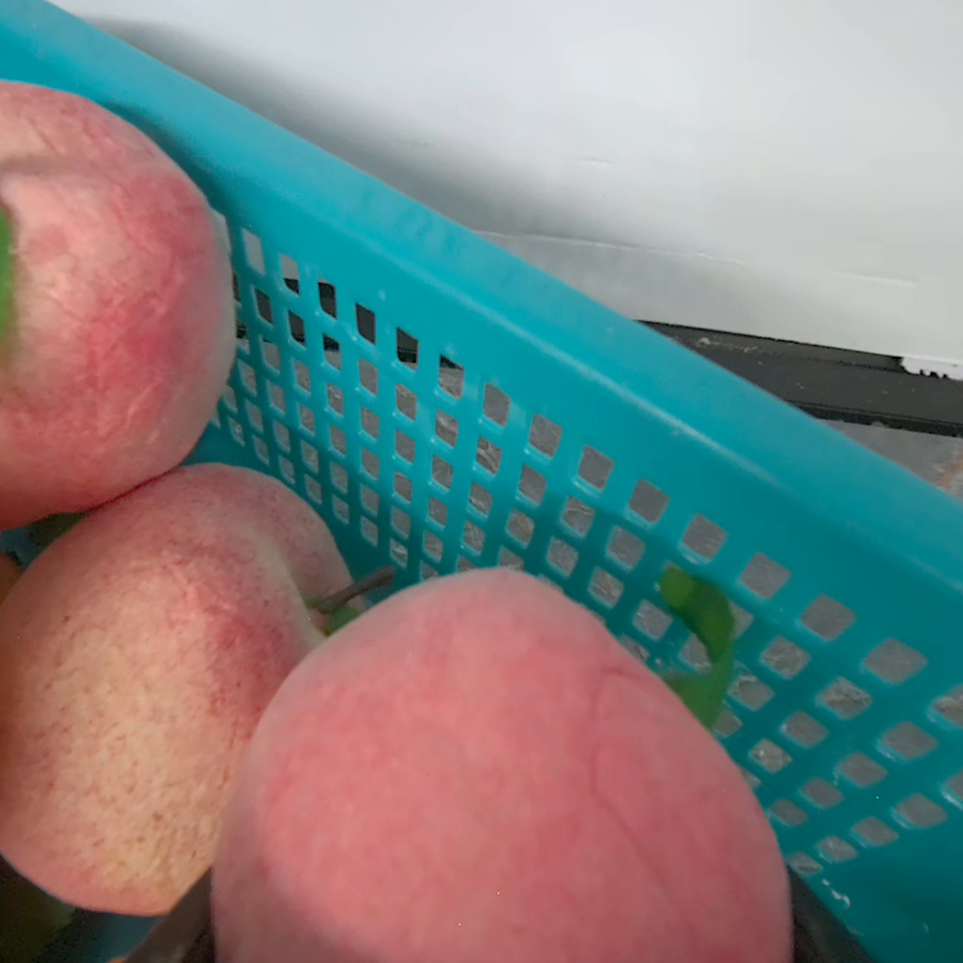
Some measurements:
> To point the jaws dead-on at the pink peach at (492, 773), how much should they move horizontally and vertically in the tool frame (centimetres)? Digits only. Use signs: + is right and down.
(-0.1, -3.1)
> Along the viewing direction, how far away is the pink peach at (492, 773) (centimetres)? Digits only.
6.5
